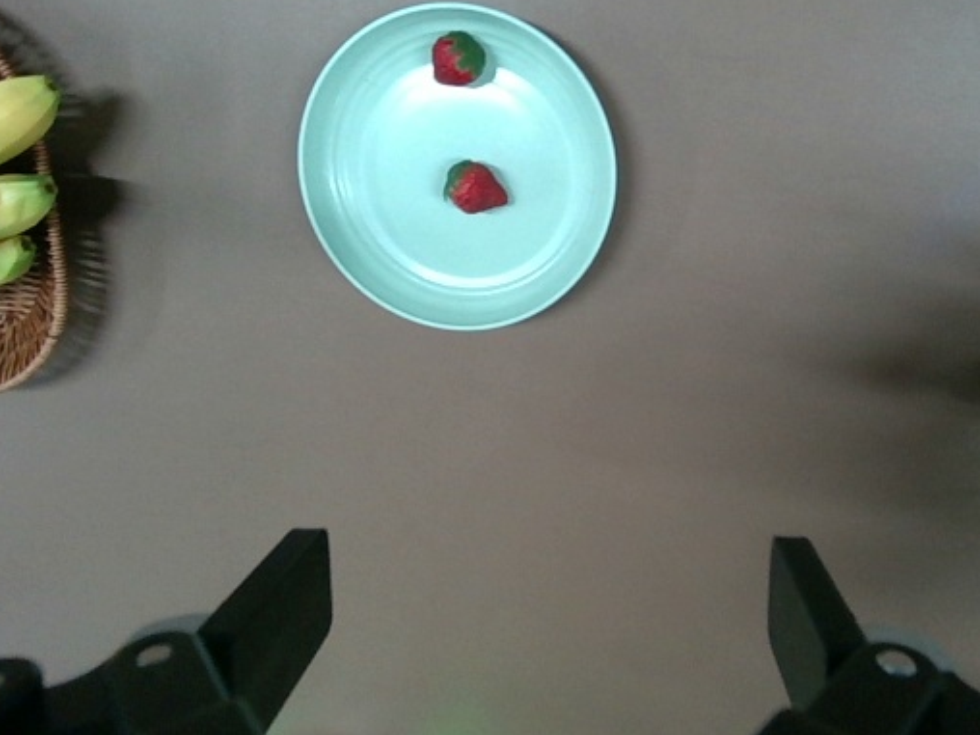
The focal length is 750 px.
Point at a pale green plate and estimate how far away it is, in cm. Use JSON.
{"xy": [390, 220], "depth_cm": 48.8}
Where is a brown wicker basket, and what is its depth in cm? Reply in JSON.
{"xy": [20, 330], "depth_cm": 53.2}
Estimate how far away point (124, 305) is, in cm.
53.2
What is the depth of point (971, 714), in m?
0.101
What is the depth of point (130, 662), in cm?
10.2
